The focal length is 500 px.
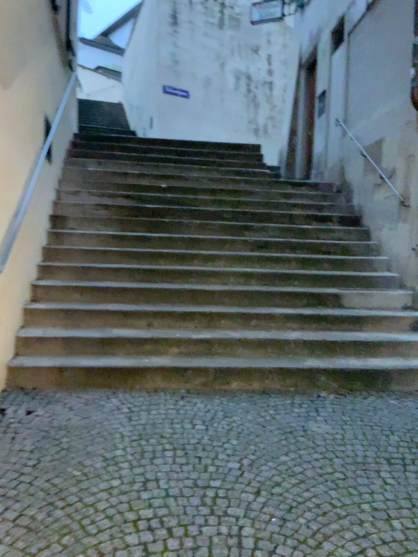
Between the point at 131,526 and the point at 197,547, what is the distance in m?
0.28

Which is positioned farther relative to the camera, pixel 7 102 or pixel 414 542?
pixel 7 102

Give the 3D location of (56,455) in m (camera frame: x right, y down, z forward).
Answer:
(-0.77, 0.89, 2.52)

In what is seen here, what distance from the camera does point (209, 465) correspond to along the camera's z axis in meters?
2.55

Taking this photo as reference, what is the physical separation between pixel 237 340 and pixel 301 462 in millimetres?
1580

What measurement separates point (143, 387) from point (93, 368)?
42 centimetres

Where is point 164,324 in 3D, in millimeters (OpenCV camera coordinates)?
(-371, 381, 4186)

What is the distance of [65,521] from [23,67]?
2.81 m

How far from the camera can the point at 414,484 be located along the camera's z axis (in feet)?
8.00

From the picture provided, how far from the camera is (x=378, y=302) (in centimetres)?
462

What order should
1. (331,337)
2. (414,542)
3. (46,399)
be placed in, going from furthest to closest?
(331,337), (46,399), (414,542)

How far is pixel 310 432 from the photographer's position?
9.91ft

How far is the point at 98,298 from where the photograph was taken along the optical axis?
4.40 metres

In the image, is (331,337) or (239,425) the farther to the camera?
(331,337)

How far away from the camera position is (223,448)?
2750mm

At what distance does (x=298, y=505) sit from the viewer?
2.22m

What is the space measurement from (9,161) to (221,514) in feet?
7.34

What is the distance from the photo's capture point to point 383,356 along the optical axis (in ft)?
13.4

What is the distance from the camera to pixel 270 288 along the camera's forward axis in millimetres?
4768

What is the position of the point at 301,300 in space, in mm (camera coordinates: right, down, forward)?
(854, 204, 4634)

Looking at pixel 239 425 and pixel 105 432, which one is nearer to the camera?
pixel 105 432

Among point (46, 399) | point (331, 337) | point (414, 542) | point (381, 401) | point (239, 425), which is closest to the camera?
point (414, 542)

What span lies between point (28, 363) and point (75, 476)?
1.47m
